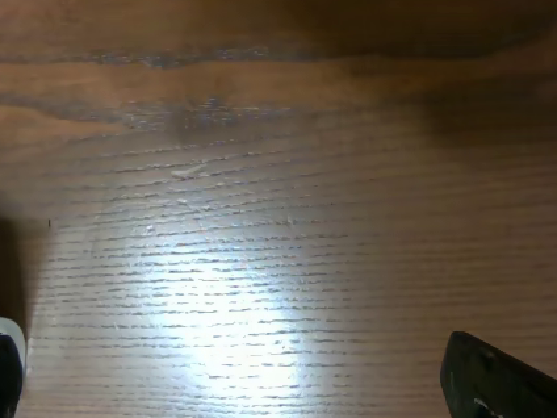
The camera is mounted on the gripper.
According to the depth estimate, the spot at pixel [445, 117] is 0.15 m from the camera.
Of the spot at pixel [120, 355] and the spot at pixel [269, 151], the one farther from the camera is the spot at pixel [120, 355].
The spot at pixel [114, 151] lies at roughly 0.15 m from the camera.
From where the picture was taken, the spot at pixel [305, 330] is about 0.17 m away.
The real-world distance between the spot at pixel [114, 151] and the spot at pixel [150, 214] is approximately 0.03 m.
